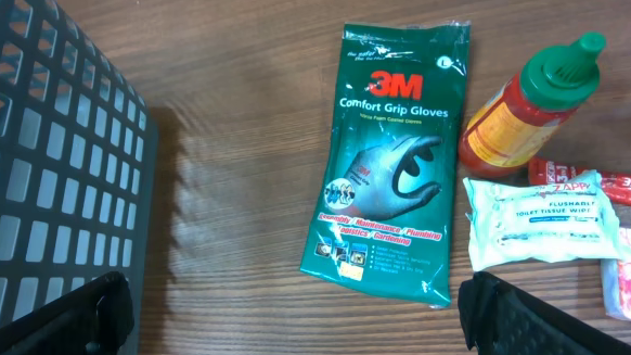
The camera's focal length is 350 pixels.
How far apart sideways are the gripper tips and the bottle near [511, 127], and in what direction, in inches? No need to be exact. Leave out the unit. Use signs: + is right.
6
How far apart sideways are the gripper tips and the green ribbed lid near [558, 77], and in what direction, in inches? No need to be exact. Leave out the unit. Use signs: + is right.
6
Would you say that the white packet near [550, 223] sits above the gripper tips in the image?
yes
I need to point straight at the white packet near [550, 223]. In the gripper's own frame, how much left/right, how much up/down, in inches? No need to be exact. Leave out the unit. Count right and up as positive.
[8, -4]
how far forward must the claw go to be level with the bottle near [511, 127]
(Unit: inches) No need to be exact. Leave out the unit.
7
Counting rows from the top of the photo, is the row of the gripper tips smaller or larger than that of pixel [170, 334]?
smaller
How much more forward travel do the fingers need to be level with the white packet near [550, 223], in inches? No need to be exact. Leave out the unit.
7
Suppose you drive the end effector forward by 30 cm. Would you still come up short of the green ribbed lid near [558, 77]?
no
